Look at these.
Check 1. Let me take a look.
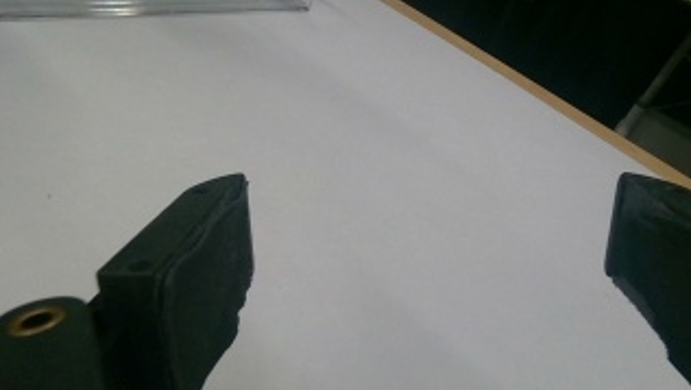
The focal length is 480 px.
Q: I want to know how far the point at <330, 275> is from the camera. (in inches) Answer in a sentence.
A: The estimated depth of the point at <330, 275> from the camera is 8.2 inches.
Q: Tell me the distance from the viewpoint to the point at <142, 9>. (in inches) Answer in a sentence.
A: The distance from the camera to the point at <142, 9> is 13.4 inches.
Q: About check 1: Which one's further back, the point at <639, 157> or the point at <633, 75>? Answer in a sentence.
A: Between the point at <639, 157> and the point at <633, 75>, the one lying at greater depth is the point at <633, 75>.
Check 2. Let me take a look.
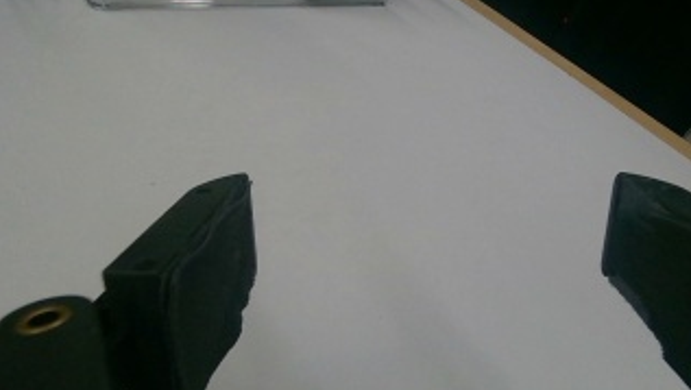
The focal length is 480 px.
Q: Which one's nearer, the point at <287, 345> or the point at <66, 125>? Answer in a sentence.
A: Out of the point at <287, 345> and the point at <66, 125>, closest to the camera is the point at <287, 345>.
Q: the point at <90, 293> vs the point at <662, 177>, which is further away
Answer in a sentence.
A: Of the point at <90, 293> and the point at <662, 177>, the one farther from the camera is the point at <662, 177>.
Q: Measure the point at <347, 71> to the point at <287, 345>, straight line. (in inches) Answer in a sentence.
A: Measured point to point, the point at <347, 71> and the point at <287, 345> are 8.2 inches apart.
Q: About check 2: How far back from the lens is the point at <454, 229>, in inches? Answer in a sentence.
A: The camera is separated from the point at <454, 229> by 9.4 inches.
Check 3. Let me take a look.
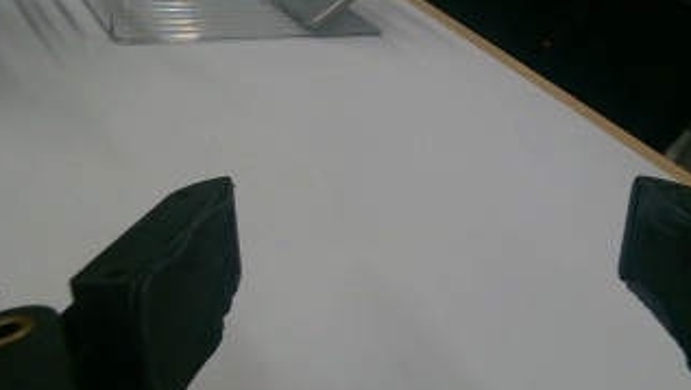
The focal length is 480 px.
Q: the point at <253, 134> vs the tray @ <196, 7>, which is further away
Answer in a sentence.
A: Seen from the camera, of the point at <253, 134> and the tray @ <196, 7> the further one is the tray @ <196, 7>.
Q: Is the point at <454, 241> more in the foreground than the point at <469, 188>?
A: Yes.
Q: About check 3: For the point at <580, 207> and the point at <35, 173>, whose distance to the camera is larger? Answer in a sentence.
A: Between the point at <580, 207> and the point at <35, 173>, the more distant from the lens is the point at <580, 207>.
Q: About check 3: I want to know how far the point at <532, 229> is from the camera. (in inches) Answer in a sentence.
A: Looking through the camera, the point at <532, 229> is about 11.4 inches away.
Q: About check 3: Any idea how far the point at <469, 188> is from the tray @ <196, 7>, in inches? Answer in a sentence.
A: A straight line from the point at <469, 188> to the tray @ <196, 7> would be 8.9 inches long.
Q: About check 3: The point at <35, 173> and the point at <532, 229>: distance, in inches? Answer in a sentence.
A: The distance separating the point at <35, 173> and the point at <532, 229> is roughly 10.4 inches.
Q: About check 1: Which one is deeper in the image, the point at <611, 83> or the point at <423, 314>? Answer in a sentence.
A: Between the point at <611, 83> and the point at <423, 314>, the one that lies farther from the camera is the point at <611, 83>.
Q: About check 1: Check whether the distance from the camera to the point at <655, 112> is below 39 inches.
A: No.
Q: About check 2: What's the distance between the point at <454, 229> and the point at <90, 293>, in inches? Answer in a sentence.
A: The vector from the point at <454, 229> to the point at <90, 293> has a length of 6.2 inches.
